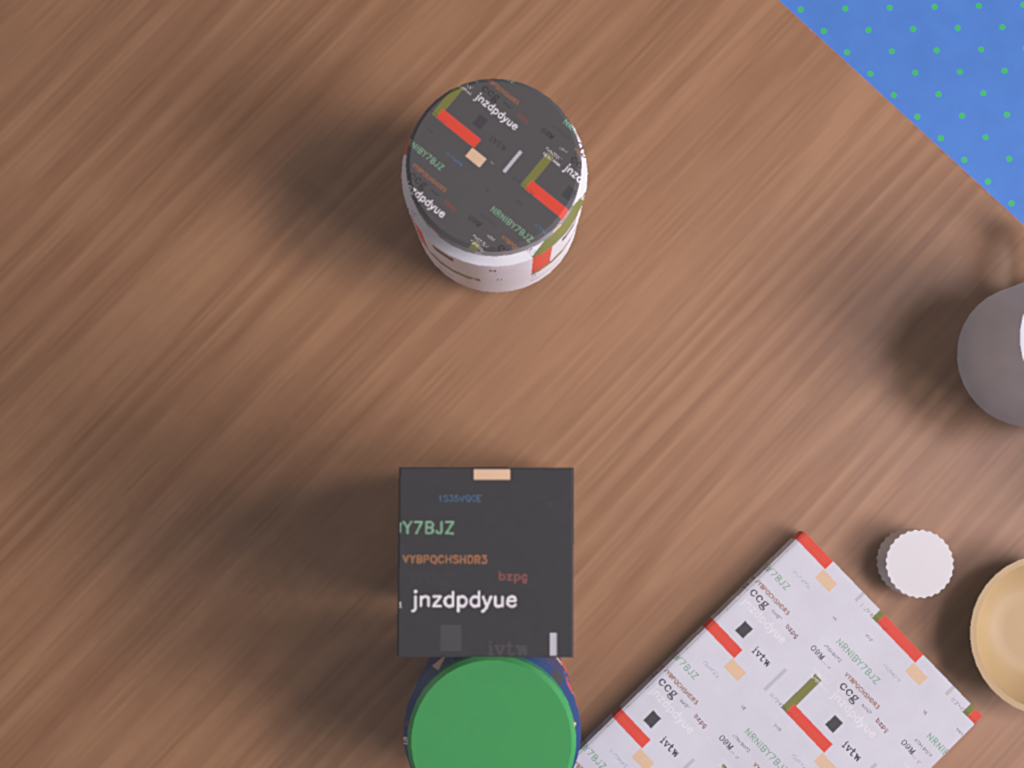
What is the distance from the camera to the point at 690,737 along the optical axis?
2.059ft

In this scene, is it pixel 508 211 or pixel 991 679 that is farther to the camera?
pixel 991 679

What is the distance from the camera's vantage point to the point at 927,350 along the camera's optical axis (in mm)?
654

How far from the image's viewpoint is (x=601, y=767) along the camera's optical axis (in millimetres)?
627

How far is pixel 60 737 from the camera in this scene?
639 millimetres

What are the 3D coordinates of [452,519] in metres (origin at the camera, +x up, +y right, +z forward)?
(-0.050, -0.022, 0.451)

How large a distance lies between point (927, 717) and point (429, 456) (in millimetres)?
288

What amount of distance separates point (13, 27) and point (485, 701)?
43.9 centimetres

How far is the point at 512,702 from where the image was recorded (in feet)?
1.773

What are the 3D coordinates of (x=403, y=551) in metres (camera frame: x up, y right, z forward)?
(-0.061, -0.040, 0.450)

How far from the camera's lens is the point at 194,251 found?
65.8cm

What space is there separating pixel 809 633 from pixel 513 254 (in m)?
0.250

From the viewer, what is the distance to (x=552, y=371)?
0.653 m

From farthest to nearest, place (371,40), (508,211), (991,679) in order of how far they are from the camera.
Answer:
(371,40), (991,679), (508,211)

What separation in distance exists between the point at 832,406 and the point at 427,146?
0.259 m

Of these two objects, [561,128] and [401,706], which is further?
[401,706]

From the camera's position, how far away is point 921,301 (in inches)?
25.83
